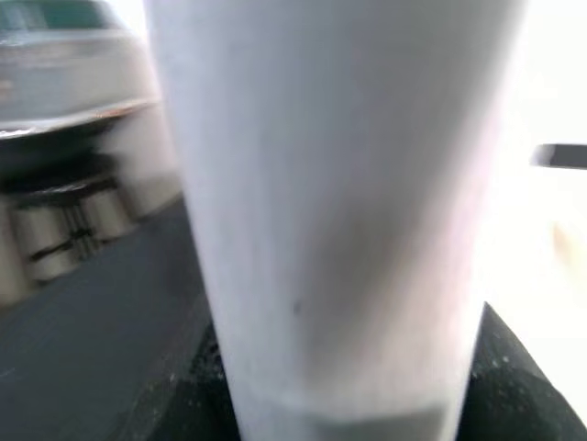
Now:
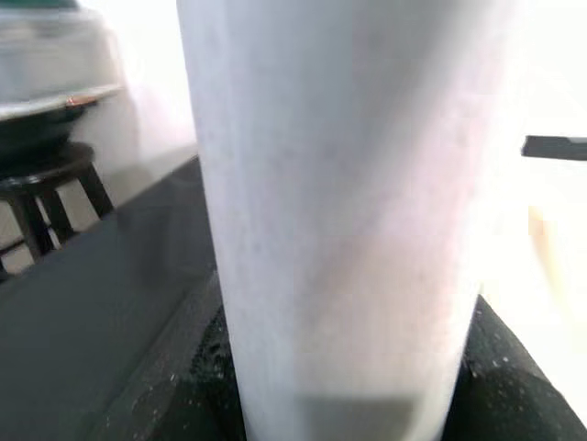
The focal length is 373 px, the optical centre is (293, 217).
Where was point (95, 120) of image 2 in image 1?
[123, 133]
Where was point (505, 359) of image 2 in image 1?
on the gripper
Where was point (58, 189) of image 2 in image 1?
[91, 198]
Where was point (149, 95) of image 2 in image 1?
hidden
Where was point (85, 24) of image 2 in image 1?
[115, 41]
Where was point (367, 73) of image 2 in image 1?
out of view
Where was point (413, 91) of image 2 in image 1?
out of view
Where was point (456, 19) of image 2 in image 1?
out of view
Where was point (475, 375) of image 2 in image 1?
on the gripper
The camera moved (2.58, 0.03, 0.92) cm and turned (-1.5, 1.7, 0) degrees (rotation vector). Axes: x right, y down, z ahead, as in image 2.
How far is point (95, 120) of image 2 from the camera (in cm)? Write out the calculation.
Match in image 1: (123, 133)
Lens distortion: small
Corrected for the turn = (123, 133) rotated by (1.5, -1.7, 0) degrees = (108, 121)
Parallax in x = 108 - 95 = 13 px
Pixels from centre = 108 - 293 = -185 px
Depth = (focal length * move right - pixels from centre * move ahead) / parallax = (373 * 2.58 - (-185) * 0.92) / 13 = (962.34 - (-170.2)) / 13 = 1132.54 / 13 = 87.1 cm
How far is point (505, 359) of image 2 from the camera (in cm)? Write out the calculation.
Match in image 1: it moves with the camera, so can't triangulate
Depth ≈ 5.9 cm
